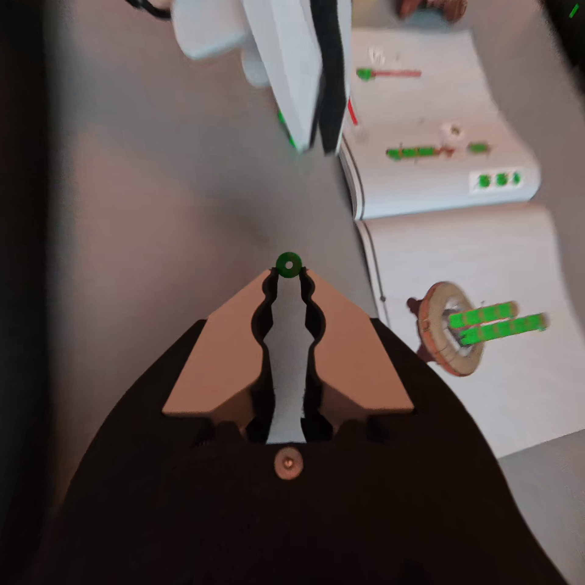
How far away from the viewer does the point at (x=561, y=234) sit? I need it in cm.
Answer: The depth at the point at (x=561, y=234) is 22.6 centimetres.
Range to the point at (x=44, y=309)? I need it in cm.
Answer: The distance between the lens and the point at (x=44, y=309) is 14.7 centimetres.
closer to camera: the point at (x=553, y=260) or the point at (x=196, y=300)?
Answer: Between the point at (x=553, y=260) and the point at (x=196, y=300), the lens is nearest to the point at (x=196, y=300).
is the point at (x=488, y=422) more distant from the lens than the point at (x=182, y=377)
Answer: yes
Tell me the distance from the camera to the point at (x=404, y=418). I need it in cm.
Answer: The point at (x=404, y=418) has a depth from the camera of 6.2 centimetres.
